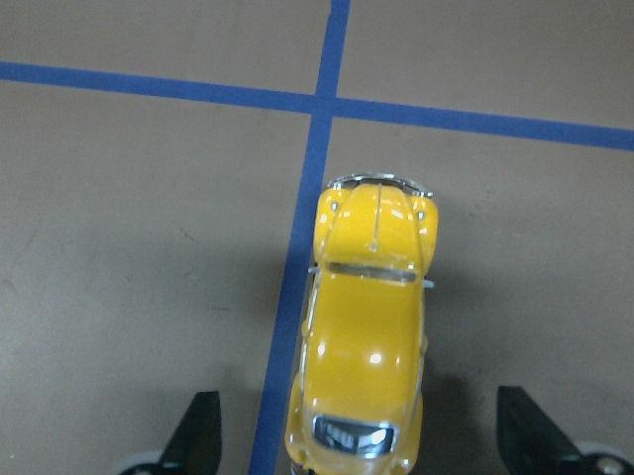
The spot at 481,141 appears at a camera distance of 8.2 inches.
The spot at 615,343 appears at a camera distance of 7.3 inches.
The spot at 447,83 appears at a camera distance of 8.5 inches.
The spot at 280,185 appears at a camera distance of 8.3 inches.
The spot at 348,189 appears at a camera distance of 6.5 inches.
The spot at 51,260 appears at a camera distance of 8.2 inches.
